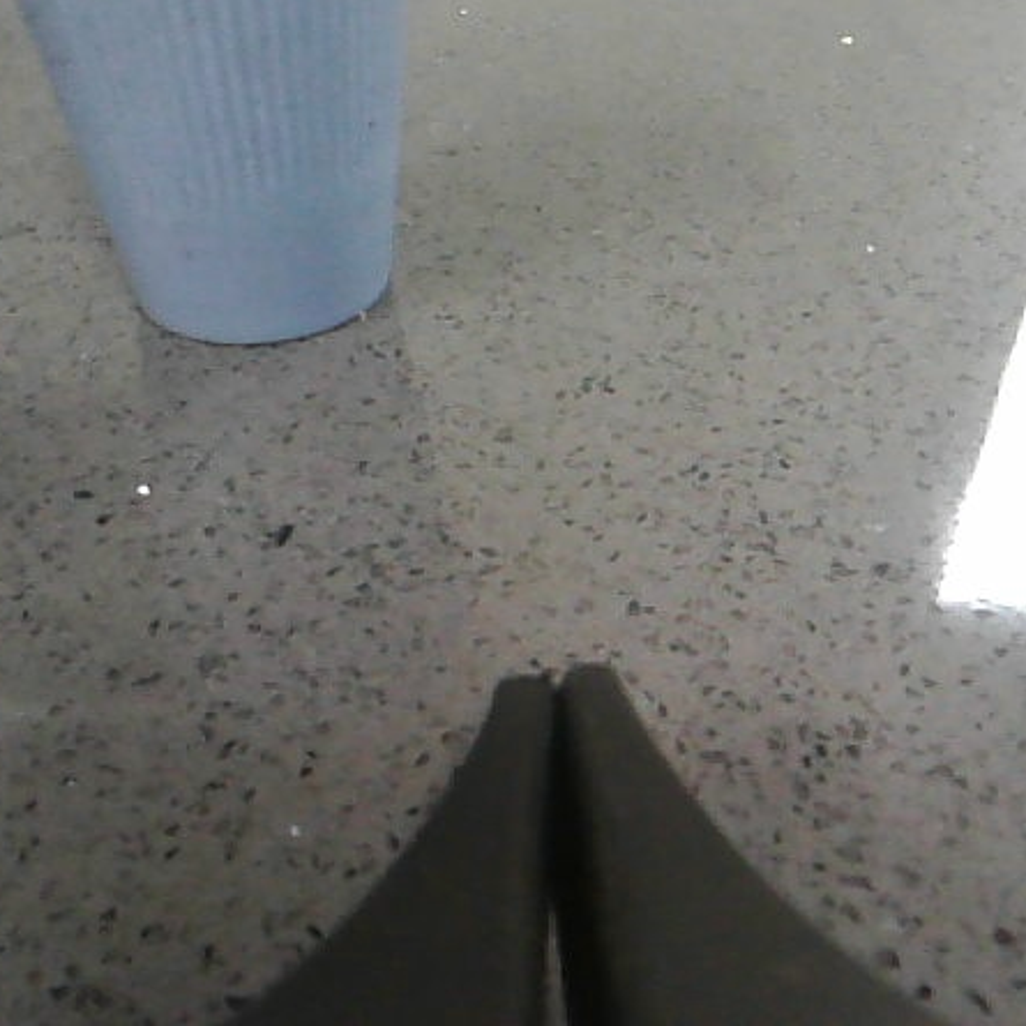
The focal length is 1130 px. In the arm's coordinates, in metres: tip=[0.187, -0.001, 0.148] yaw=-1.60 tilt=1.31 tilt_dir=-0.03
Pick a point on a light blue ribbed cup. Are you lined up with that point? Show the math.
Light blue ribbed cup: pixel (224, 56)
Where the gripper would land if lowered vertically: (579, 935)
Offset right in the image ≈ -0.056 m
Offset up in the image ≈ 0.121 m
Image right, in the arm's axes = (cos(yaw), sin(yaw)) = (cos(-1.60), sin(-1.60)) = (-0.029, -1.000)
Image up, in the arm's axes = (-sin(yaw), cos(yaw)) = (1.000, -0.029)
Move = offset right × image right + offset up × image up = -0.056 × (-0.029, -1.000) + 0.121 × (1.000, -0.029) = (0.123, 0.052) m
New position = tip + move = (0.187, -0.001) + (0.123, 0.052) = (0.310, 0.051) m
Length of the move = √(0.123² + 0.052²) = 0.134 m
Lined up (within 0.02 m)? 0.134 ≥ 0.02, so no
